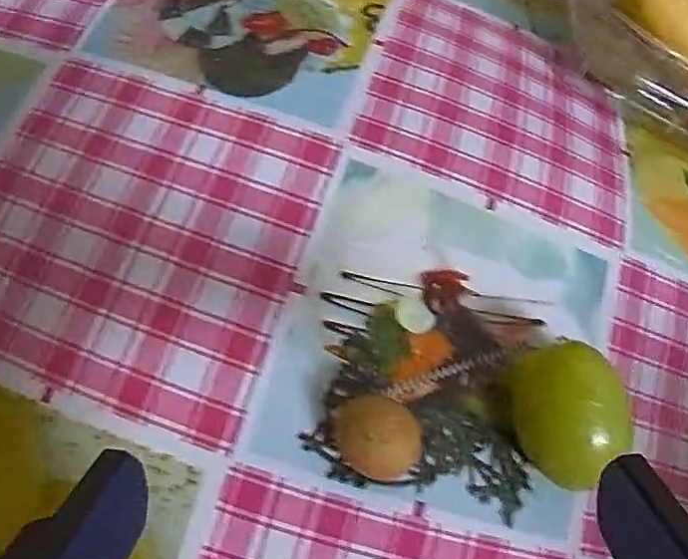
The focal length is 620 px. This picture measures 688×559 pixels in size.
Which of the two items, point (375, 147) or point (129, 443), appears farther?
point (375, 147)

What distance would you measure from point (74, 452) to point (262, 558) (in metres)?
0.066

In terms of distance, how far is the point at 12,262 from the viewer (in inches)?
7.44

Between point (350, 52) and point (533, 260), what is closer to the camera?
point (533, 260)

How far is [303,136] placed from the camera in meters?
0.231

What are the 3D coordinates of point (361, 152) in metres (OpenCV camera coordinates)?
(0.007, -0.049, 0.233)

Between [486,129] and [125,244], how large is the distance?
153mm

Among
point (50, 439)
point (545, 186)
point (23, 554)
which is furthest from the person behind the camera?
point (545, 186)

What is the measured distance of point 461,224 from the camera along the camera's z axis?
0.754 ft

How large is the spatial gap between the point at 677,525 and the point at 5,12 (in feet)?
0.981

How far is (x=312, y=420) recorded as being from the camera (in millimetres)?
191

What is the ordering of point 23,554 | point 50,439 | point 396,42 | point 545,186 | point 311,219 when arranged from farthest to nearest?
point 396,42, point 545,186, point 311,219, point 50,439, point 23,554

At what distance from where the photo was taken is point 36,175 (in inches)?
7.99

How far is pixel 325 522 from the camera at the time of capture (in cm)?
17.8

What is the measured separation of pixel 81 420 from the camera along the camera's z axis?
174mm

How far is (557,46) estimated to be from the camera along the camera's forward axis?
0.302 metres

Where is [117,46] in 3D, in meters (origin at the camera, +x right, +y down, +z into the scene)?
(-0.095, -0.097, 0.231)

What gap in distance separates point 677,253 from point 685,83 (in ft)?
0.268

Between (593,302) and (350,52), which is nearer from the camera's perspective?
(593,302)

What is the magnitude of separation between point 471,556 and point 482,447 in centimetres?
3.8

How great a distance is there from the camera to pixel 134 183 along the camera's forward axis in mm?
210

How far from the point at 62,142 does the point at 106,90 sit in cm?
2.9

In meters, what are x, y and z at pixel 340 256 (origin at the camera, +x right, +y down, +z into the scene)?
(-0.001, -0.008, 0.216)
